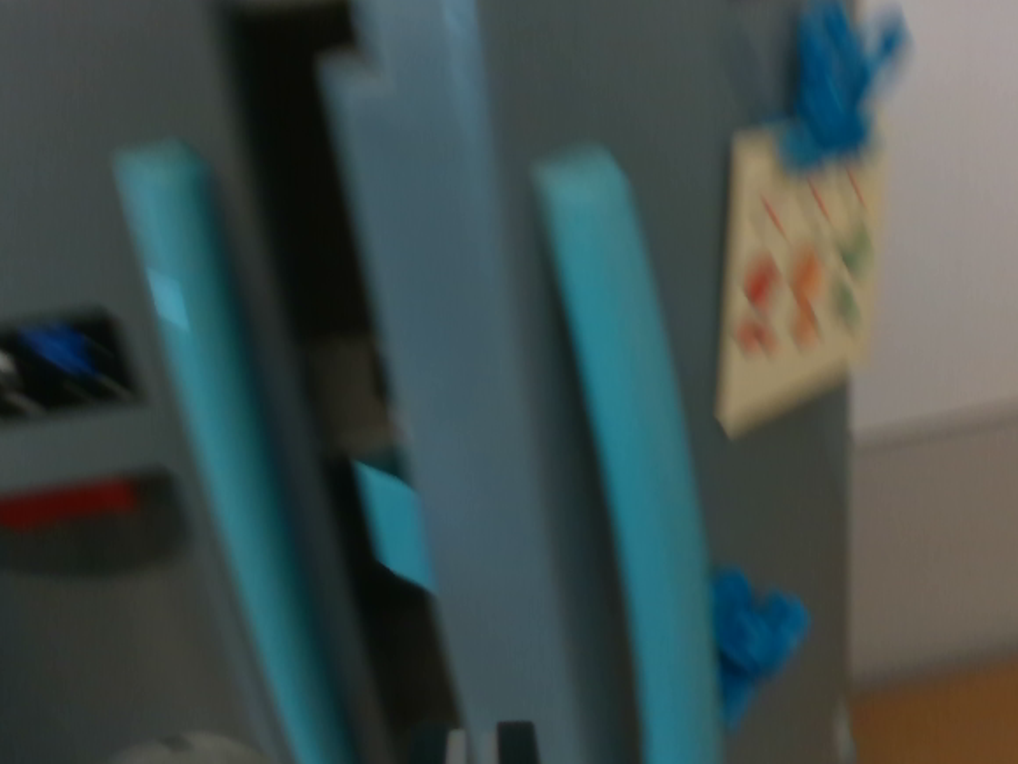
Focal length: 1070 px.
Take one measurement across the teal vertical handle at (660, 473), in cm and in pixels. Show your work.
Physical size ~ 2.0 cm
Endpoints: (604, 484), (691, 468)
Size in pixels = sqrt((691 - 604)**2 + (484 - 468)**2) = 88 px
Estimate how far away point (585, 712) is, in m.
0.268
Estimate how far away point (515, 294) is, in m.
0.218
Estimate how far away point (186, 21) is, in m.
0.261
